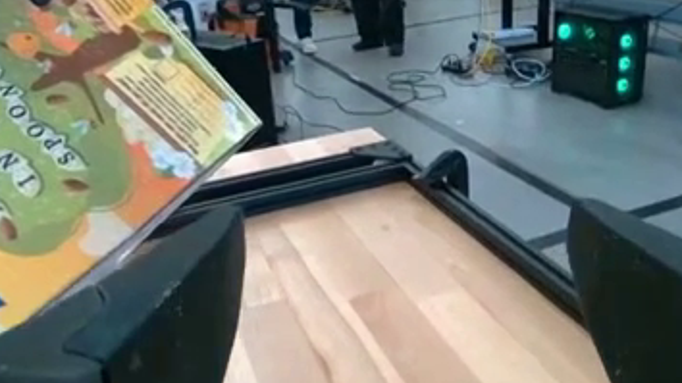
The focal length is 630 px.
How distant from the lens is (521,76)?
3.933 metres

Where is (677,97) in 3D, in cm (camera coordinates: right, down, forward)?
(185.5, -52.2, 339.9)

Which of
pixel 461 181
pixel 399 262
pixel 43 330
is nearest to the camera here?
pixel 43 330

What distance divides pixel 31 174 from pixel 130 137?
64 millimetres

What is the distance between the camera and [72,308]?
7.0cm

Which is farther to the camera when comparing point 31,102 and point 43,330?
point 31,102

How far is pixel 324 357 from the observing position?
0.473m

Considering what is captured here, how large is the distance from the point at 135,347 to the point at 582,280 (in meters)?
0.069

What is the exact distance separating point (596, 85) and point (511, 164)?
1.009m

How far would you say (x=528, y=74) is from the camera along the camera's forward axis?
3921 mm

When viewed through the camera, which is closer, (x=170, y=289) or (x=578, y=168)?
(x=170, y=289)

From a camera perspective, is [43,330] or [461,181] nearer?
[43,330]

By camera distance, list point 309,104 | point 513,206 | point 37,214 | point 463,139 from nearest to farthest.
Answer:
1. point 37,214
2. point 513,206
3. point 463,139
4. point 309,104

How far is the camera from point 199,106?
1.409 ft

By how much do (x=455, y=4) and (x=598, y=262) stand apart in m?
5.383

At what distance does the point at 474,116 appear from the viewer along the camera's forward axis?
3382 millimetres

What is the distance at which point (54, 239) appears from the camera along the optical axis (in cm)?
33.8

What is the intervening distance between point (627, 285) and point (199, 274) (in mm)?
58

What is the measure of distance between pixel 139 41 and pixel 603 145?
9.259ft

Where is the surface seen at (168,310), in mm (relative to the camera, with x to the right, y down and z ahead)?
(-20, 14, 73)

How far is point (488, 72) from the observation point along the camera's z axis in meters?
4.121

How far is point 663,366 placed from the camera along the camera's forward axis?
0.266 feet

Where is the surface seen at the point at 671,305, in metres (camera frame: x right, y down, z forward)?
(0.041, 0.014, 0.078)
